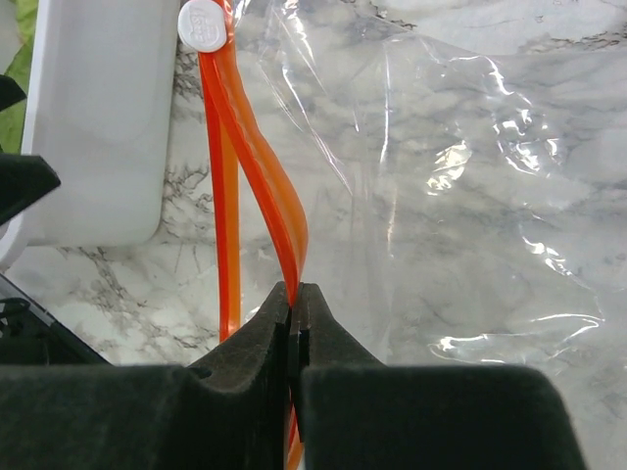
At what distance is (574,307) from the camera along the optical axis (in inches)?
9.94

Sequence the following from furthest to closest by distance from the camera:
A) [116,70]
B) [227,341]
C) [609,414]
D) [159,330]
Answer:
[159,330] > [116,70] > [609,414] > [227,341]

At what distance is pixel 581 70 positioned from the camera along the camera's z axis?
262 mm

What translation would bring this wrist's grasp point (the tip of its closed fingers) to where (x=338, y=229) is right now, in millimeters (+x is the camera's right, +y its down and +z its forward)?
(25, -24, 183)

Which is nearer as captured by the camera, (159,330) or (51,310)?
(159,330)

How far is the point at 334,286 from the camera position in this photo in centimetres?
32.9

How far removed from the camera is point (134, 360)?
1.401 feet

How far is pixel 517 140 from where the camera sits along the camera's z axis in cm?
27.6

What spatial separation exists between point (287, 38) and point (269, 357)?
0.350 metres

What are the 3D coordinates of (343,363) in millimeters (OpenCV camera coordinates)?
(5, 23, 77)

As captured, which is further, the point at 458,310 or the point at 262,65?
the point at 262,65

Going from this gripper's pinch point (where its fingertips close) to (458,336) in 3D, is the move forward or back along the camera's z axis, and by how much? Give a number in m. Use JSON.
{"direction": "forward", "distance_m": 0.134}

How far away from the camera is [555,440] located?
0.031m

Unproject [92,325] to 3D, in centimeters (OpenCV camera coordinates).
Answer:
(-24.2, 9.9, 46.3)

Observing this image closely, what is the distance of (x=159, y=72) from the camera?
1.339 feet

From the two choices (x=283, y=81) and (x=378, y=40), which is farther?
(x=283, y=81)

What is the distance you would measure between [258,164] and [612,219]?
229mm

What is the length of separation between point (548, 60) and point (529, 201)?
0.304 feet

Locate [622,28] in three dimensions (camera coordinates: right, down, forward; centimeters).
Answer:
(18.7, -12.5, 25.3)

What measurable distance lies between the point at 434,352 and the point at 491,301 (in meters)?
0.052

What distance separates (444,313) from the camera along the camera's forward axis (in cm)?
28.8

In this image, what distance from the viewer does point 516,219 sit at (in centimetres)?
27.2

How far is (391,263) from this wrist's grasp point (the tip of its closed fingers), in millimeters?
172

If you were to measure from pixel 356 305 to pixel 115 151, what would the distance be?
239 millimetres

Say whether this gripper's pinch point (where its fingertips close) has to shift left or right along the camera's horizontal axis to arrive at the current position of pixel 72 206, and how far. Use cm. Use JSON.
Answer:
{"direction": "left", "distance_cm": 18.0}

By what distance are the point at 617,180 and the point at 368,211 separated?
0.157 metres

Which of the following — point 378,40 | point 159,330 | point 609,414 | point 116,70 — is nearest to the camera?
point 609,414
